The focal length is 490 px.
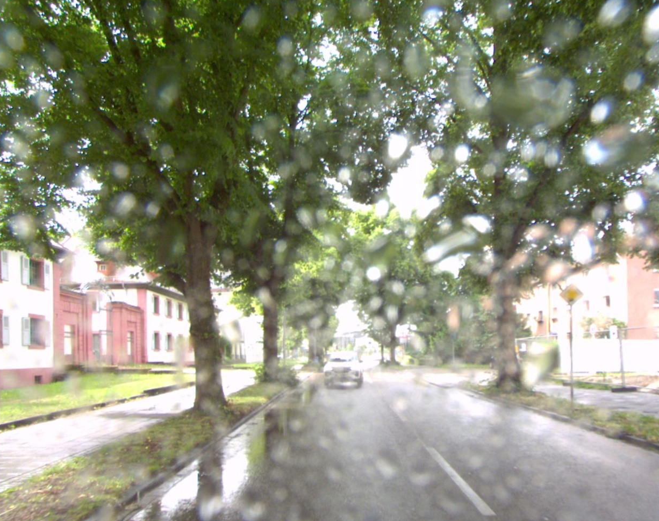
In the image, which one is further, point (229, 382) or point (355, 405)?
point (229, 382)

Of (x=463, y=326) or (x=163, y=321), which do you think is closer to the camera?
(x=163, y=321)

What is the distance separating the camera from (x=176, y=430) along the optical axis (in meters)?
9.17

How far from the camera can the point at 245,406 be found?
42.8 ft

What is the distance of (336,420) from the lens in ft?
36.1

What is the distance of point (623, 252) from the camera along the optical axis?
1679cm

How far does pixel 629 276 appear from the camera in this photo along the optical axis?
3766 centimetres

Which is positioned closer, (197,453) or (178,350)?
(197,453)

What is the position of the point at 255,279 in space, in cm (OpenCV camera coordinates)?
(-312, 87, 2079)

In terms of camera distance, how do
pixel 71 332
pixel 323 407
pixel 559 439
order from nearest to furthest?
pixel 559 439 → pixel 323 407 → pixel 71 332

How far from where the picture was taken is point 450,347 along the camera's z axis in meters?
44.5

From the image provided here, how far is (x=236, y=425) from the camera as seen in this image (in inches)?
391

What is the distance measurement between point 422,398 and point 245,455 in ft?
31.9

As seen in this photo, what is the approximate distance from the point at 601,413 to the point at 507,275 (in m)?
4.90

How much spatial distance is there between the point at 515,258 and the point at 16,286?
22.2m

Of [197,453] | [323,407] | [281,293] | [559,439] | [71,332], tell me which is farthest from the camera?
[71,332]

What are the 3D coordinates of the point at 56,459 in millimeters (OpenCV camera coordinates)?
(-4123, 2983, 7046)

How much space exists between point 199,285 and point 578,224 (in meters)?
11.0

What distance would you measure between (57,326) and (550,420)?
82.4 ft

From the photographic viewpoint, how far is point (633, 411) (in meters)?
11.5

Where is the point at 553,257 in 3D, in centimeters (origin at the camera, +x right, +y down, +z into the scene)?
(718, -5, 1582)

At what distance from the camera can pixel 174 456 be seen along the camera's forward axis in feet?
23.4

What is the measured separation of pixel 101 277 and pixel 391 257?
26.5 m
